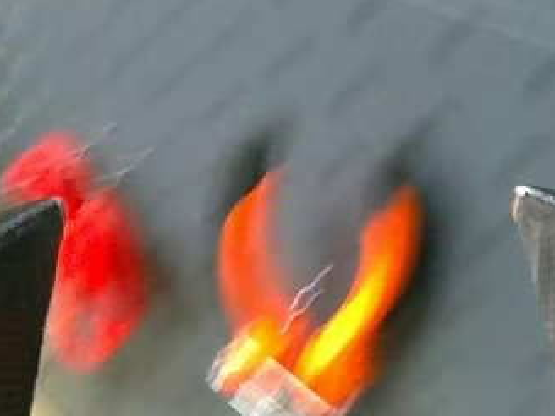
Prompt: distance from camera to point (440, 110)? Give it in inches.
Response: 7.9 in

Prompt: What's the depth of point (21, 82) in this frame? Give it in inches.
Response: 13.5 in

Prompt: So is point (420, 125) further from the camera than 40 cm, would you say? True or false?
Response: false

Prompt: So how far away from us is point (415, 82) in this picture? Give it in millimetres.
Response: 202 mm

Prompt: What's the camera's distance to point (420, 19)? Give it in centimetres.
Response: 19.3 cm

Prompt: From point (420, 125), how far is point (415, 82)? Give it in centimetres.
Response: 1.4 cm

